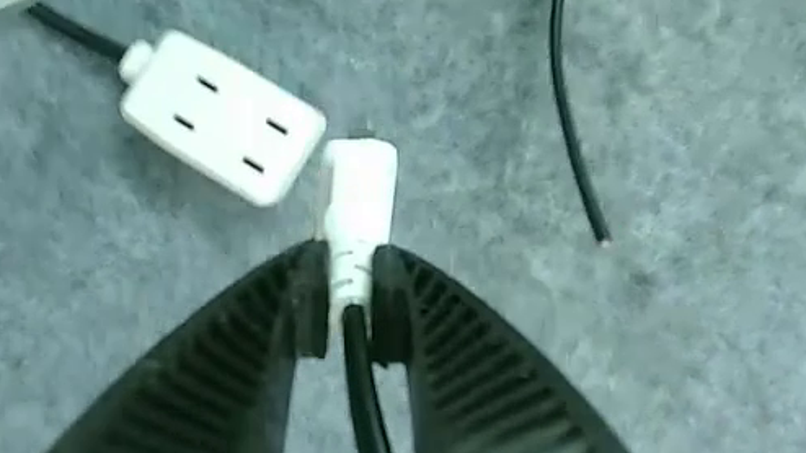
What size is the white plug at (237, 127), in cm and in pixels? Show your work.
Real span ≈ 5.9 cm
Edges: (122, 59), (303, 167)
Apparent span = √((303 − 122)² + (167 − 59)²) = 211 px
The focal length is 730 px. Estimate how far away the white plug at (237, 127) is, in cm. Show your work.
Depth = focal length × real span / apparent span = 730 × 5.9 / 211 = 20.4 cm
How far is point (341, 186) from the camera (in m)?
0.134
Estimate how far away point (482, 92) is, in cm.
21.8
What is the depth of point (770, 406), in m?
0.223
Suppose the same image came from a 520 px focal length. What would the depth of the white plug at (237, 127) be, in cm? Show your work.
Depth = focal length × real span / apparent span = 520 × 5.9 / 211 = 14.5 cm
